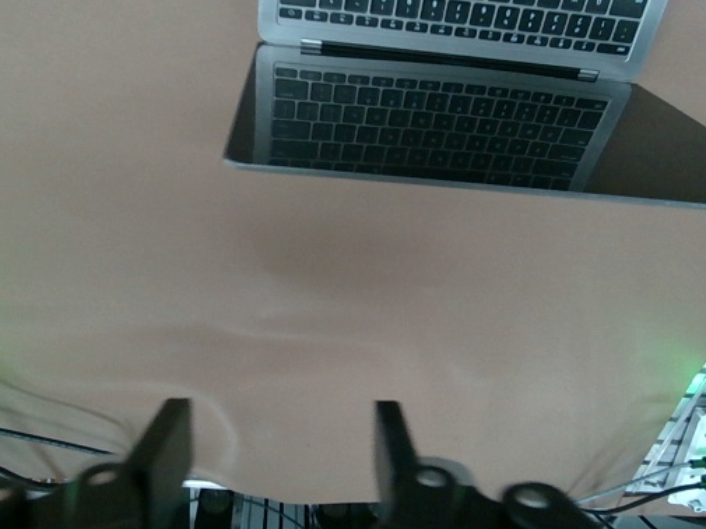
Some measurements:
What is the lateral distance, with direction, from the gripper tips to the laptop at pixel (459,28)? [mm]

About 118 millimetres to the right.

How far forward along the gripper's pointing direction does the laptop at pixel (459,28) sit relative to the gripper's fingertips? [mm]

The laptop at pixel (459,28) is 260 millimetres ahead.

